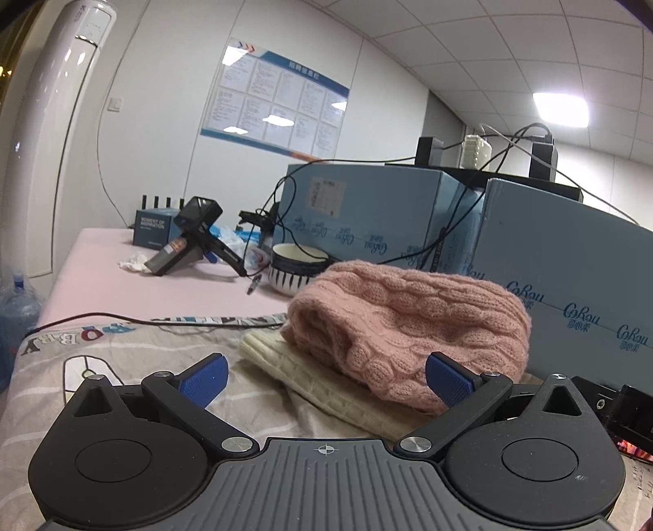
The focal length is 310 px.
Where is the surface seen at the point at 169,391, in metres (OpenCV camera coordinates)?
(-0.049, 0.034, 0.082)

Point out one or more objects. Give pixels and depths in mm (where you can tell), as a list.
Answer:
- printed grey sheet [123, 360]: 218 mm
- folded cream knit garment [323, 384]: 244 mm
- small box [155, 229]: 654 mm
- striped bowl [298, 266]: 541 mm
- folded pink cable-knit sweater [408, 323]

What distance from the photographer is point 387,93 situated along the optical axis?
2.538 m

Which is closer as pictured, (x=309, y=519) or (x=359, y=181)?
(x=309, y=519)

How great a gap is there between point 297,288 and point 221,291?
13.7 cm

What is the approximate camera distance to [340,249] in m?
0.580

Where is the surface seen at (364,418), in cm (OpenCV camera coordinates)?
(2.9, 11.0, 22.7)

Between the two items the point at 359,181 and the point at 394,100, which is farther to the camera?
the point at 394,100

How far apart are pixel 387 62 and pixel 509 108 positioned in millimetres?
1487

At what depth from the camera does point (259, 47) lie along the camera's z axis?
167.6 centimetres

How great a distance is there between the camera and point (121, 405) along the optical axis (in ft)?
0.222

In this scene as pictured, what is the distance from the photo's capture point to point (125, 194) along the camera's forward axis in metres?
1.503

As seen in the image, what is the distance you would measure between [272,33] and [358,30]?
863mm

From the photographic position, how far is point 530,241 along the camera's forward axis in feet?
1.038

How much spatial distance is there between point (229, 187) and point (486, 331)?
2.023m

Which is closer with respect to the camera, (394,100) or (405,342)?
(405,342)

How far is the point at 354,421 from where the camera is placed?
0.760ft

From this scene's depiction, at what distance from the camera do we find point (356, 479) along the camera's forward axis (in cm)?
5.1
